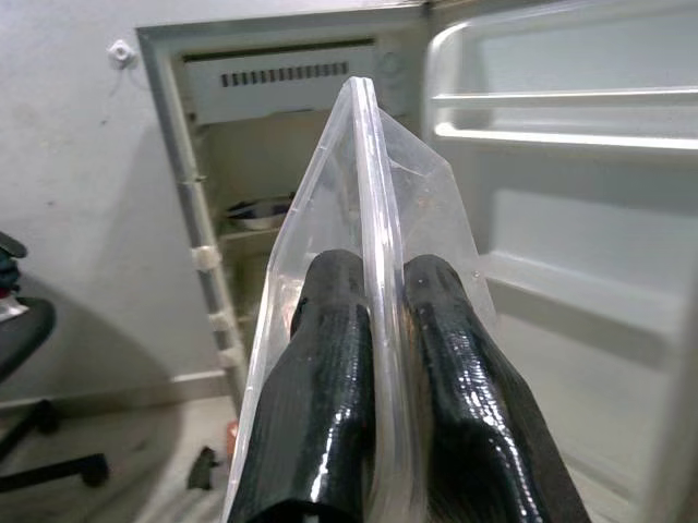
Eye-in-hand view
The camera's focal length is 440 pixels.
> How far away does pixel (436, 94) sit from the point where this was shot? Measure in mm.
It's about 575 mm away.
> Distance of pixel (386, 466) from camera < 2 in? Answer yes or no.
No
